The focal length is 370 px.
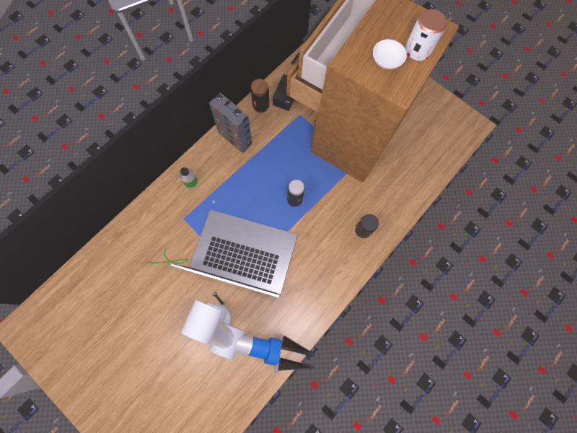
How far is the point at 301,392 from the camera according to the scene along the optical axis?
7.009 ft

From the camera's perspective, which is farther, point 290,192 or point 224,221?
point 224,221

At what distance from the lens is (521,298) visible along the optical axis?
232.0 centimetres

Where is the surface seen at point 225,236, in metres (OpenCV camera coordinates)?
(-0.239, 0.075, 1.415)

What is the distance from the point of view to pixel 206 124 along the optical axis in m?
1.85

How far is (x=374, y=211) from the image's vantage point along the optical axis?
1.47 m

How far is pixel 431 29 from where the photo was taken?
934mm

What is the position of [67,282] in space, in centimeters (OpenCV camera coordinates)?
(-80.7, 24.1, 136.4)

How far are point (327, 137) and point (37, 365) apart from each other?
1286 millimetres

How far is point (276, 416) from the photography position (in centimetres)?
209.9

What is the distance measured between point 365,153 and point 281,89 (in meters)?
0.49

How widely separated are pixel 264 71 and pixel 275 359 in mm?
1453

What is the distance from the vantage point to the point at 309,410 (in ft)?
6.93

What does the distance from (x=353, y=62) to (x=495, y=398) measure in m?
2.11

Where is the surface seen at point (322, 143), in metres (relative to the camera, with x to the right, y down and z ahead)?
(0.127, -0.277, 1.415)

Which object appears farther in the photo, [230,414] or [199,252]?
[199,252]

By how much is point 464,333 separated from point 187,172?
1.89m

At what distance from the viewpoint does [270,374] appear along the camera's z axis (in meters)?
1.30

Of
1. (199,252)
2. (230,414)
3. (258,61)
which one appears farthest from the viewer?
(258,61)

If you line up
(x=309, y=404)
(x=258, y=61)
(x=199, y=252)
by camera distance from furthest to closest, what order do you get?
(x=309, y=404) > (x=258, y=61) > (x=199, y=252)

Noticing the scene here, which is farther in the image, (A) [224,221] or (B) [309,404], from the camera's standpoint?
(B) [309,404]

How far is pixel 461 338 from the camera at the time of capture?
2.24 metres

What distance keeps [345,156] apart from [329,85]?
1.191 feet
